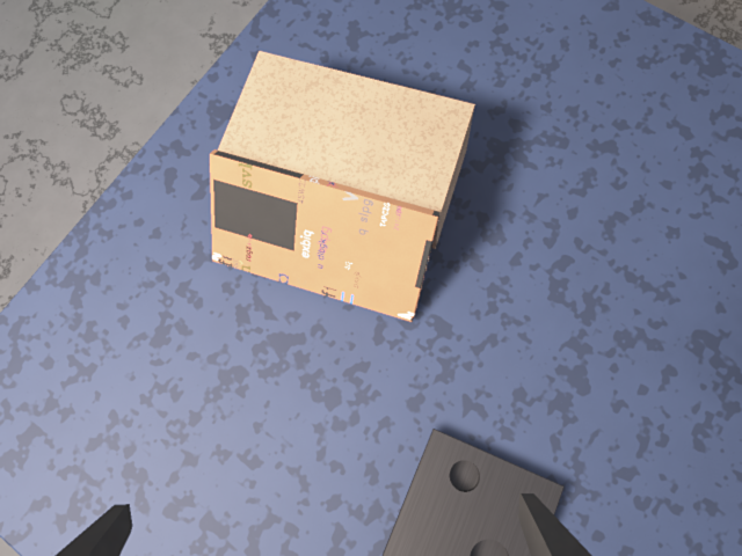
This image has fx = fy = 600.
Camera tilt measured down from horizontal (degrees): 75°
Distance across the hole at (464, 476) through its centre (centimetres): 2 centimetres
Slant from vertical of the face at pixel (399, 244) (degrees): 39°
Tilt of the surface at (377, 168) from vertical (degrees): 90°
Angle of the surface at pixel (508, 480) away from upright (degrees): 90°
